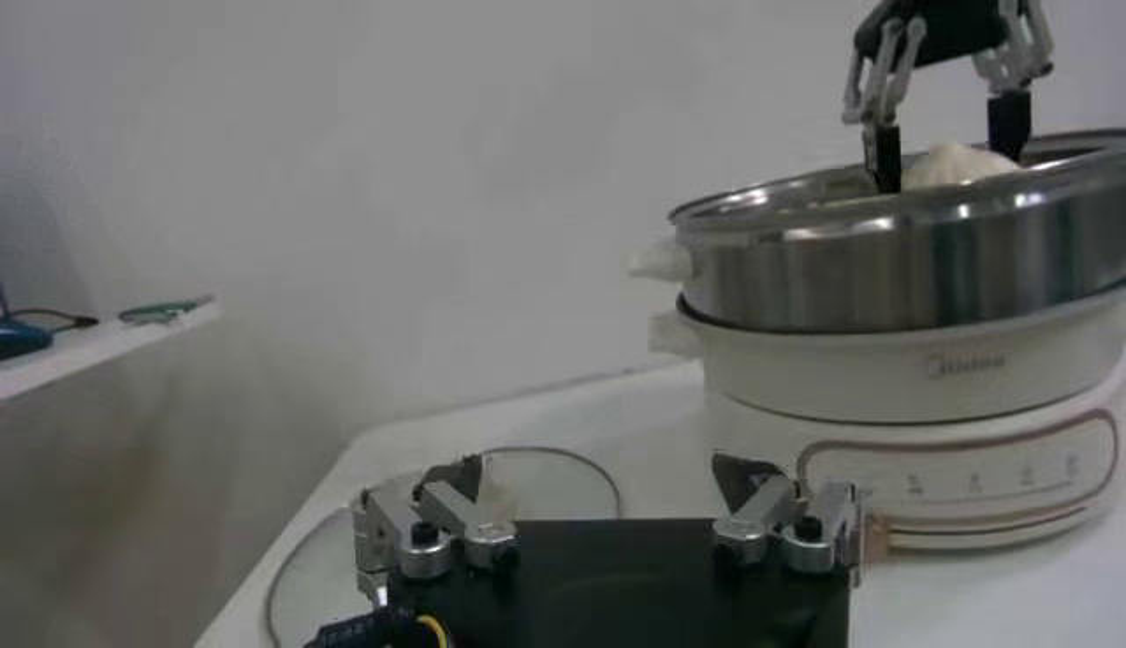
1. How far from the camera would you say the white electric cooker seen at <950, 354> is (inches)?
11.9 inches
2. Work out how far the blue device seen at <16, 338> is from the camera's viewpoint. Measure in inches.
19.0 inches
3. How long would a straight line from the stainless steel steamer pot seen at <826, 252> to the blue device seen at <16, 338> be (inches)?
24.8 inches
